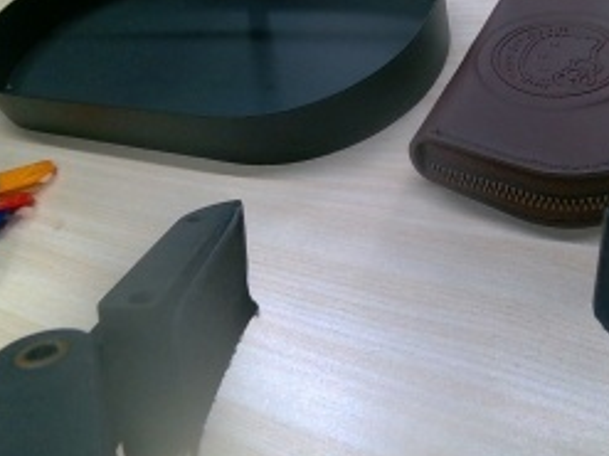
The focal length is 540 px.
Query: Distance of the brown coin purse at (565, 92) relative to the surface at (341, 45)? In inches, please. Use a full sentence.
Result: The real-world distance between the surface at (341, 45) and the brown coin purse at (565, 92) is approximately 5.2in.
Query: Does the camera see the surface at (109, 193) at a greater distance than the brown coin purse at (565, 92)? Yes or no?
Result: Yes
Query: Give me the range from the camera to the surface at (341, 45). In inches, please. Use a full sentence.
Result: The surface at (341, 45) has a depth from the camera of 10.9in.
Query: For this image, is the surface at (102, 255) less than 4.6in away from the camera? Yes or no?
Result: No
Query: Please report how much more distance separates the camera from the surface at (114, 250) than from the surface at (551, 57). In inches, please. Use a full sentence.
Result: The difference in camera distance, the surface at (114, 250) minus the surface at (551, 57), is 2.0in.
